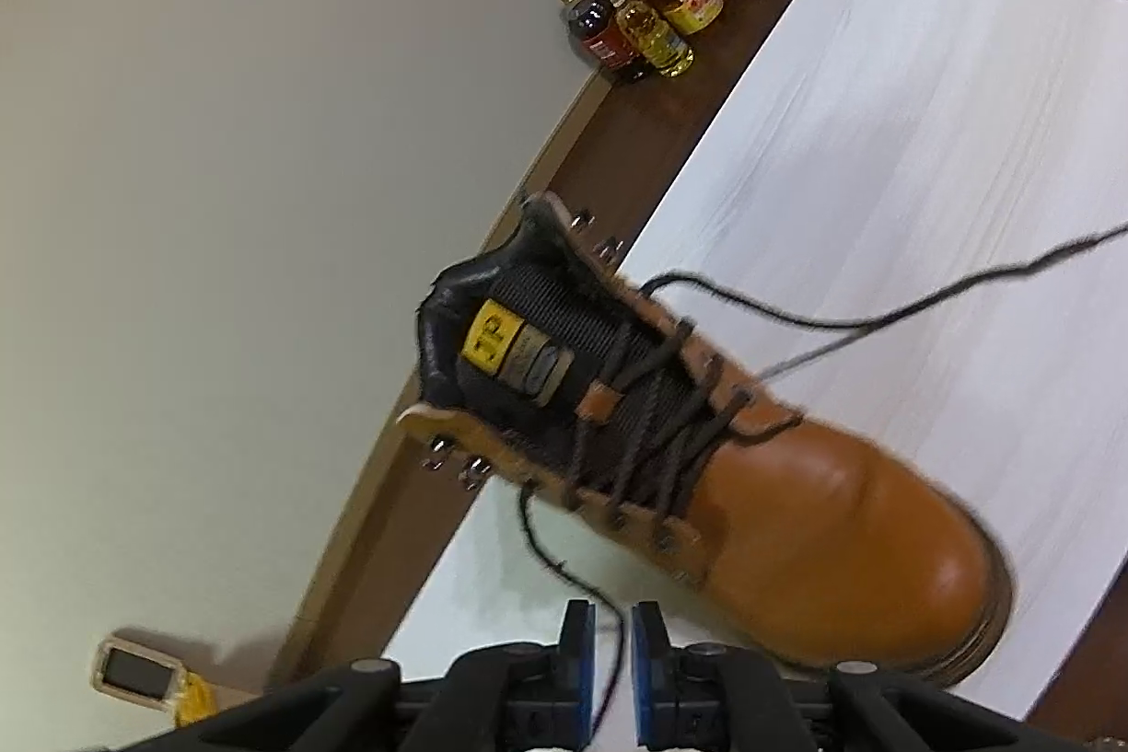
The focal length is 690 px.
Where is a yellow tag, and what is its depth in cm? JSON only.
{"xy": [492, 332], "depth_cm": 27.0}
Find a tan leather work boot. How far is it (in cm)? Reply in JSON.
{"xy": [564, 378], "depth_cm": 27.5}
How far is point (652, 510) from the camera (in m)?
0.272
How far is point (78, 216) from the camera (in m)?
1.271
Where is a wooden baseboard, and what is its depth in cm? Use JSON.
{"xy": [343, 565], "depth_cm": 211.1}
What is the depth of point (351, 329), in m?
1.853
